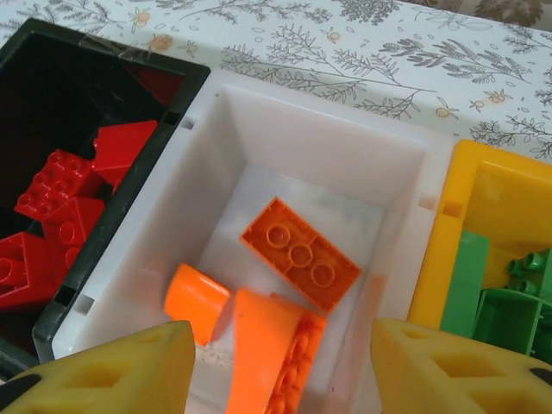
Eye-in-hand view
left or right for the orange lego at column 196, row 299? Left.
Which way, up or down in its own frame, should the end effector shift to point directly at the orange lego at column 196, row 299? In the end effector's frame, pointing straight at the orange lego at column 196, row 299 requires the gripper to move down.
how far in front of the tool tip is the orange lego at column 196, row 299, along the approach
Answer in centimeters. About 6.8 cm, forward only.
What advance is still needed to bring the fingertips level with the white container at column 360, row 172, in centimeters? 10.6 cm along the approach axis.
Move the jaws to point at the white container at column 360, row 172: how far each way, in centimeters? 4.5 cm right and 1.0 cm up should do it.
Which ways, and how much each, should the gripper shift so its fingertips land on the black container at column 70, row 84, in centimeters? Approximately 13.7 cm left, 5.2 cm up and 16.4 cm forward.
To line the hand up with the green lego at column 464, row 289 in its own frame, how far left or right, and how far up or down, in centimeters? In the gripper's own frame, pointing the fingers straight at the green lego at column 464, row 289 calls for a shift of 9.0 cm right and 3.4 cm down.
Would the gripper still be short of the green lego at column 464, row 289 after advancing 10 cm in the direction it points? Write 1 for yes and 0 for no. 0
